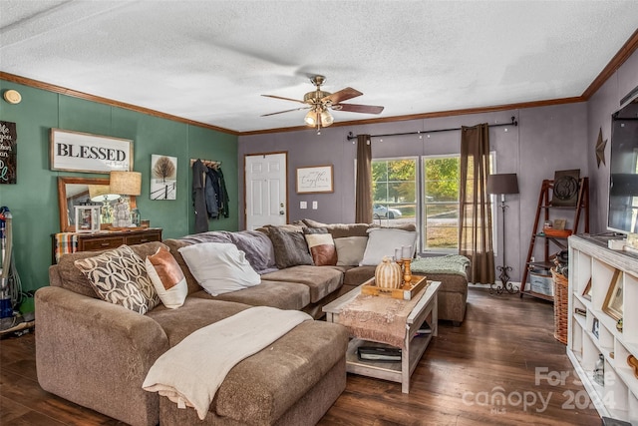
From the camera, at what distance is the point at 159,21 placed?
8.59 feet

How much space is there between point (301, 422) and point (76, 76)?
3833 mm

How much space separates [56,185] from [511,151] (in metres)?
5.54

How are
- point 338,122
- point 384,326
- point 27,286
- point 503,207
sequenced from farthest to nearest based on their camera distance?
point 338,122 → point 503,207 → point 27,286 → point 384,326

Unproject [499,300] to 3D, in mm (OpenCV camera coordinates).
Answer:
(2166, 1050, 4438)

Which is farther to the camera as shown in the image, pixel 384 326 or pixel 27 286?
pixel 27 286

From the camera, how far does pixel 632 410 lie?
1897 mm

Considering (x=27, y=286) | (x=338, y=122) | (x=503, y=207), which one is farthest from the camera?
(x=338, y=122)

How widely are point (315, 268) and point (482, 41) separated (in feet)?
8.34

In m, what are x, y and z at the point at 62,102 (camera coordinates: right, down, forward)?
(-2.82, -1.22, 4.07)

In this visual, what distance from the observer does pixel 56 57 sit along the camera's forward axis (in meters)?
3.23

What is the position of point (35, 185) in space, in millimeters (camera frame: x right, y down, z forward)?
(-2925, -288, 3824)

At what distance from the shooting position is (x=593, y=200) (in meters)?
4.34

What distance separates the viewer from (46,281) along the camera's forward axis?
394cm

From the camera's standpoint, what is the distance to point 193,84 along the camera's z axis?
3998 millimetres

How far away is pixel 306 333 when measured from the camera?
6.66 feet

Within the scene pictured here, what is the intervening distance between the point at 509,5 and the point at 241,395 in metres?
2.79

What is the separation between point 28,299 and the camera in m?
3.78

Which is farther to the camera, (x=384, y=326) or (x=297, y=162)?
(x=297, y=162)

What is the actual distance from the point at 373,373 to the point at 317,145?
4331mm

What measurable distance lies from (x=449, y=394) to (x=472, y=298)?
250cm

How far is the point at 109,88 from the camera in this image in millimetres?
4086

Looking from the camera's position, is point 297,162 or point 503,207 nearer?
point 503,207
